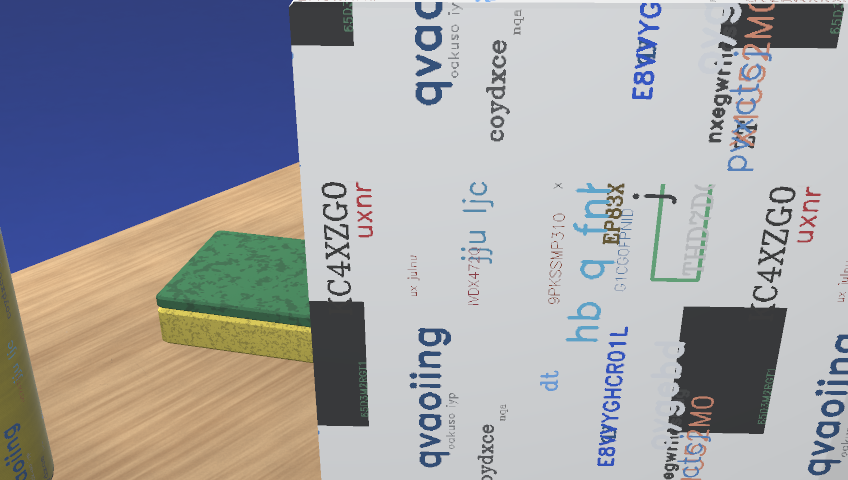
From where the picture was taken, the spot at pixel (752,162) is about 18 centimeters away.
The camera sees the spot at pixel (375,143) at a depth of 18 centimeters.
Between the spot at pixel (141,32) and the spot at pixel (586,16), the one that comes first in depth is the spot at pixel (586,16).
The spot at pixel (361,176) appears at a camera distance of 19 centimeters.
